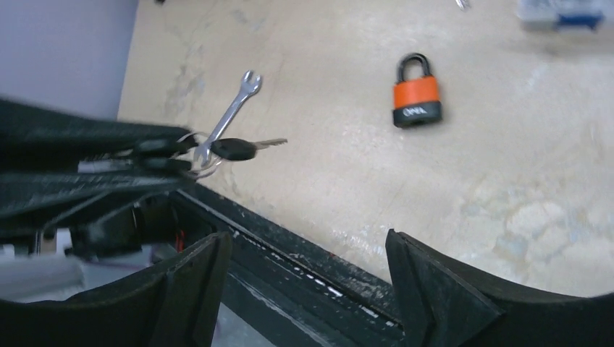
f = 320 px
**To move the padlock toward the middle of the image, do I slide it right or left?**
Left

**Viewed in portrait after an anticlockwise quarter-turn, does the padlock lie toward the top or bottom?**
Top

